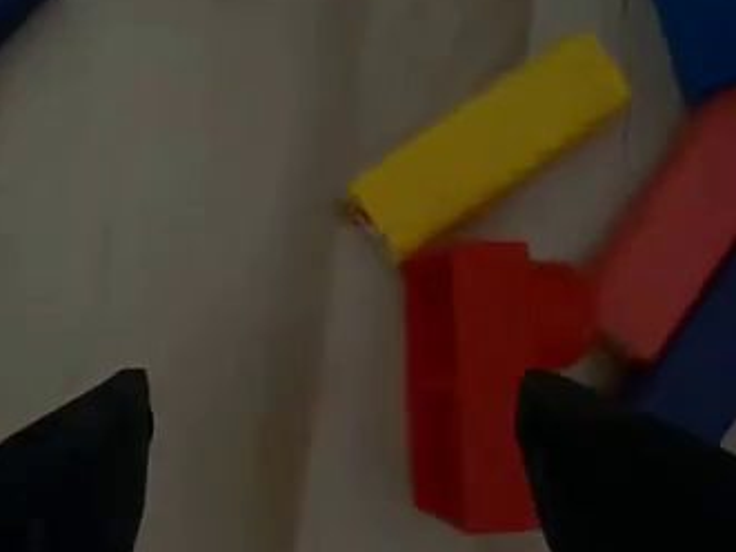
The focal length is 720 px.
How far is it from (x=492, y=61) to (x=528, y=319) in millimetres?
81

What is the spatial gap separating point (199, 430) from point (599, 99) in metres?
0.13

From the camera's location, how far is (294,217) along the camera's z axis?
192mm

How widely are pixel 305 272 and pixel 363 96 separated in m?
0.05

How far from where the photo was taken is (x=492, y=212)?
0.20m

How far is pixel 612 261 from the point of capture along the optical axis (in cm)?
19.2

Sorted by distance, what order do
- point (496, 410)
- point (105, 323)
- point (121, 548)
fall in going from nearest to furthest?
1. point (121, 548)
2. point (496, 410)
3. point (105, 323)

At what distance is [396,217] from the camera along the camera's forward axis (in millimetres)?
182

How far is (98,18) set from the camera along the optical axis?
191mm

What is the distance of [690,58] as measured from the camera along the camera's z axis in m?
0.21

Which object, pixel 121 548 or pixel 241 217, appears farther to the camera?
pixel 241 217

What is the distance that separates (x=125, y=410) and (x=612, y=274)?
139 mm

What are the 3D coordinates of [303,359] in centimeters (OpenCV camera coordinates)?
(-1.7, 2.2, 18.8)

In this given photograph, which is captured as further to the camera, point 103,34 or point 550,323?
point 103,34

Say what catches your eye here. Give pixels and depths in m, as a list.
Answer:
- pink bar (688, 192): 0.194 m
- yellow bar (488, 145): 0.188 m
- purple bar (732, 326): 0.191 m
- red brick (476, 379): 0.160 m

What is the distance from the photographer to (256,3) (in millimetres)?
198

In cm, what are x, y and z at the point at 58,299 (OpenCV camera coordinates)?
(-8.1, 0.6, 18.0)

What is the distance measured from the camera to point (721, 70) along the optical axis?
0.650 feet
